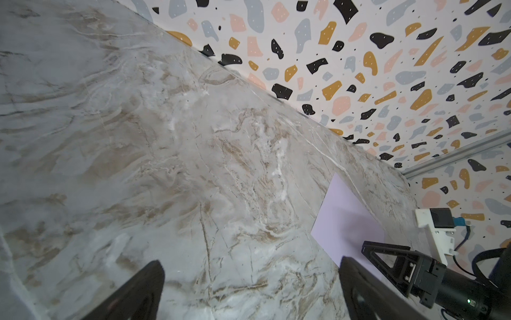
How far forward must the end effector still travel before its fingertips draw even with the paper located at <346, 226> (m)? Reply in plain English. Projected onto the approach axis, the distance from the fingertips to the paper located at <346, 226> comes to 0.235 metres.
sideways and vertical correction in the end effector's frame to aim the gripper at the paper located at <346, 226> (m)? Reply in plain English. The sideways and vertical offset from the gripper's axis to the paper located at <346, 226> is 0.211 metres right and 0.193 metres down.
